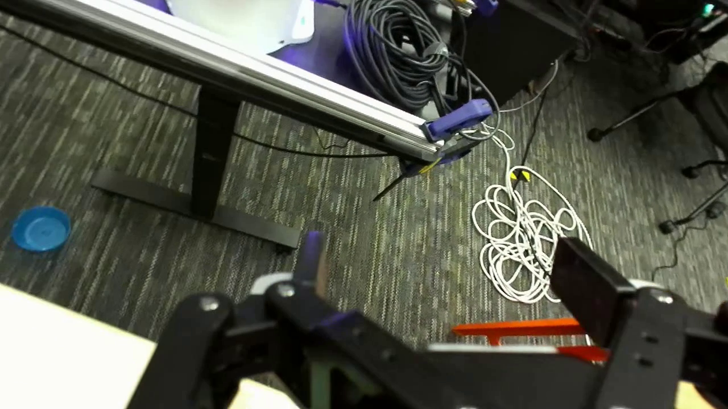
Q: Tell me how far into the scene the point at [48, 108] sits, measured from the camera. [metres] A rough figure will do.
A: ~1.2 m.
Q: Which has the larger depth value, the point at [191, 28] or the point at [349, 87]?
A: The point at [349, 87].
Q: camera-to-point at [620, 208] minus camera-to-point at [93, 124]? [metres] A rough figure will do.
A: ~0.9 m.
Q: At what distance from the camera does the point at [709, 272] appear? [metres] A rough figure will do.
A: ~2.2 m.
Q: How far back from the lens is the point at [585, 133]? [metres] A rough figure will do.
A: ~2.2 m.
